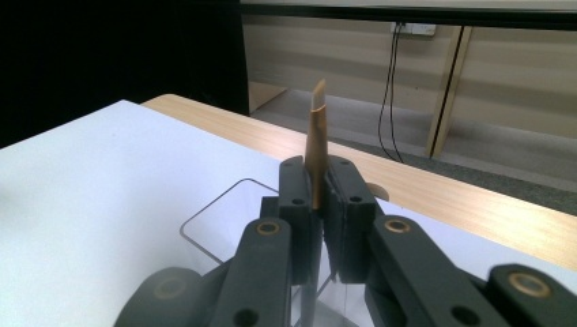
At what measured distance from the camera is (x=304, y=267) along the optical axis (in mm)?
81

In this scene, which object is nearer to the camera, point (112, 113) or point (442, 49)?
point (112, 113)

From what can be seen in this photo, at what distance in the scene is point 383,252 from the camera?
0.065m

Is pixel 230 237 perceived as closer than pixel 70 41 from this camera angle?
Yes

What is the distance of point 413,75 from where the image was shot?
51.40 inches

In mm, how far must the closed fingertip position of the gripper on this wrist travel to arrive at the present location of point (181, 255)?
220

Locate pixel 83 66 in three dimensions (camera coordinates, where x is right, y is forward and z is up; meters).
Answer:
(-0.764, 1.097, 0.361)

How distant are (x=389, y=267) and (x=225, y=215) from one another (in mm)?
154

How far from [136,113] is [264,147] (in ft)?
0.905

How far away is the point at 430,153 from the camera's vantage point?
146.5cm

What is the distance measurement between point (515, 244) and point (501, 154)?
55.73 inches

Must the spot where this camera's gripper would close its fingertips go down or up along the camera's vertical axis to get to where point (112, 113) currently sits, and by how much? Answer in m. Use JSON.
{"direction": "up", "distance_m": 0.101}

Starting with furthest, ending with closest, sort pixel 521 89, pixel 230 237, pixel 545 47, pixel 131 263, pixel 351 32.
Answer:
pixel 351 32 > pixel 521 89 > pixel 545 47 > pixel 131 263 > pixel 230 237

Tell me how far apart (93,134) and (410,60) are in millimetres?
1228

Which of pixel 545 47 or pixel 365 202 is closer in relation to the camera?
pixel 365 202

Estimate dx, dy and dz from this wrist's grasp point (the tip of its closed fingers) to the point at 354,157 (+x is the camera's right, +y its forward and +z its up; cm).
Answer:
(8.8, 31.7, 1.4)

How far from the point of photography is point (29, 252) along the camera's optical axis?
299 mm

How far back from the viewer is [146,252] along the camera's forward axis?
288 mm

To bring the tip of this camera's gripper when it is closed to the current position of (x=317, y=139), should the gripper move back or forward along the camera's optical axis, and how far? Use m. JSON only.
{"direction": "back", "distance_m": 0.018}

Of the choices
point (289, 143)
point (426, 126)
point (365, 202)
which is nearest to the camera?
point (365, 202)

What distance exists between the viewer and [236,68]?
4.492 feet

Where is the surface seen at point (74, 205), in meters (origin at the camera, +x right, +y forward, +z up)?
(-0.259, 0.355, -0.051)

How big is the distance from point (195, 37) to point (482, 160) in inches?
58.68

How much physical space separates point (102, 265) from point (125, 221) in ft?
0.183

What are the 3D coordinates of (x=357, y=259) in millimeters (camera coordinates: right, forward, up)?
(19, 81, -26)

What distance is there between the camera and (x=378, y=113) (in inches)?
70.64

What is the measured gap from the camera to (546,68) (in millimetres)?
1049
